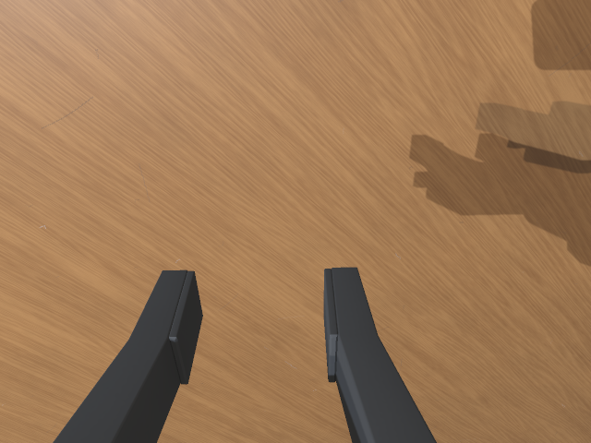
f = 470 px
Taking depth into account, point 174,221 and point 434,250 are 21.5 centimeters apart.
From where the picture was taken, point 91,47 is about 28.6 centimeters away.
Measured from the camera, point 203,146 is 32.9 centimeters away.
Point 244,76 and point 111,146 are 10.9 centimeters apart.
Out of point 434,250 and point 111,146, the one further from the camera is point 434,250.
